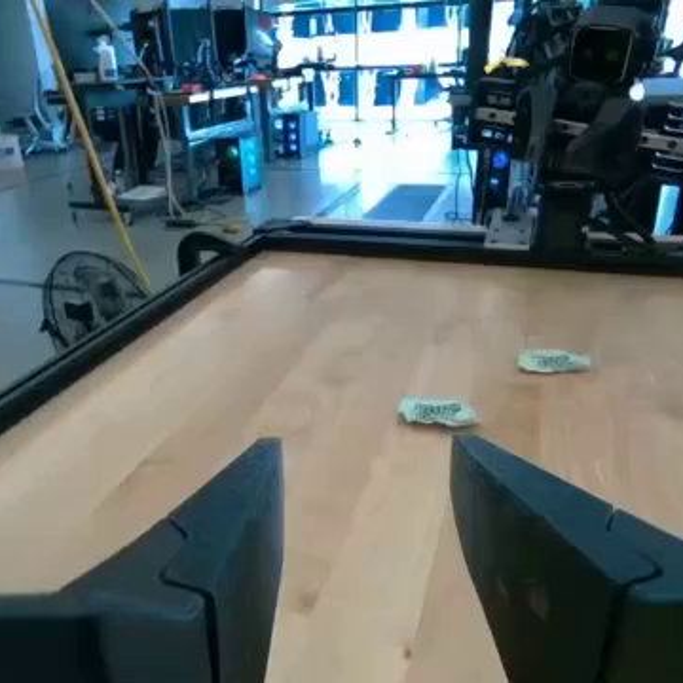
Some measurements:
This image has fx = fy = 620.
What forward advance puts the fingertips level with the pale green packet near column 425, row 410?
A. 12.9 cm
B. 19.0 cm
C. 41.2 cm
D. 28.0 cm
D. 28.0 cm

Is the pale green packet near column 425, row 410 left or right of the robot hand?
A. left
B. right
B. right

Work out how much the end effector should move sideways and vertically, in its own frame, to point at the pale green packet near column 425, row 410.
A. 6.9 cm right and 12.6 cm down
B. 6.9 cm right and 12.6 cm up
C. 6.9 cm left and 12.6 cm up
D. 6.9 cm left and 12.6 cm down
A. 6.9 cm right and 12.6 cm down

